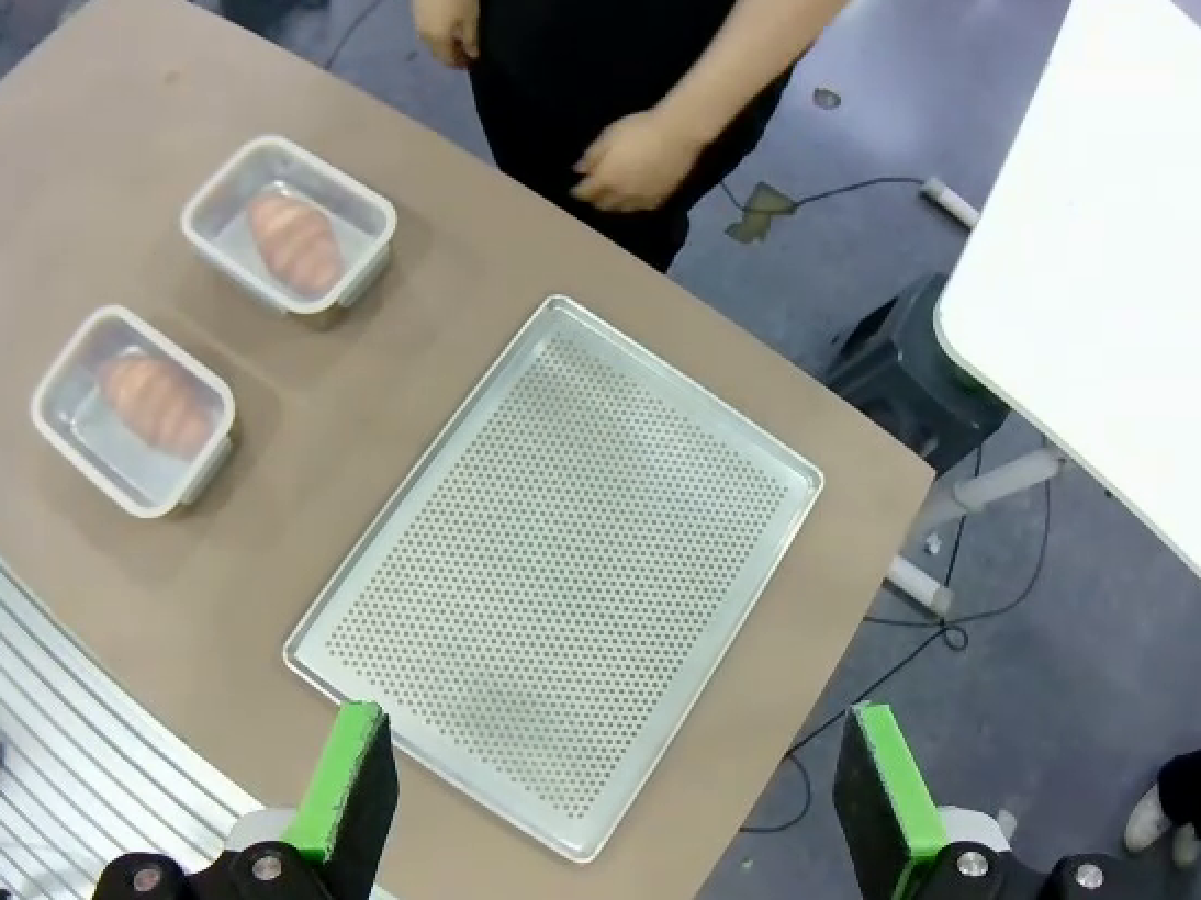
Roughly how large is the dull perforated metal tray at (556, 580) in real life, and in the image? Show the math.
Real size: about 40.5 cm
Edge pixels: (430, 765), (691, 382)
Size in pixels = sqrt((691 - 430)^2 + (765 - 382)^2) = 463 px
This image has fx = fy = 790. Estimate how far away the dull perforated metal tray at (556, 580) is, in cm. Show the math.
Distance from the camera = focal length * real size / size in pixels = 790 * 40.5 / 463 = 69.1 cm
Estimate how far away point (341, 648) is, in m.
0.623
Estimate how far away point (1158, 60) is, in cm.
101.9
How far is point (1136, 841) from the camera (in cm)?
157.7
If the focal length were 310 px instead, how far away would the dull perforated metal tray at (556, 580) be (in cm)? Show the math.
Distance from the camera = focal length * real size / size in pixels = 310 * 40.5 / 463 = 27.1 cm
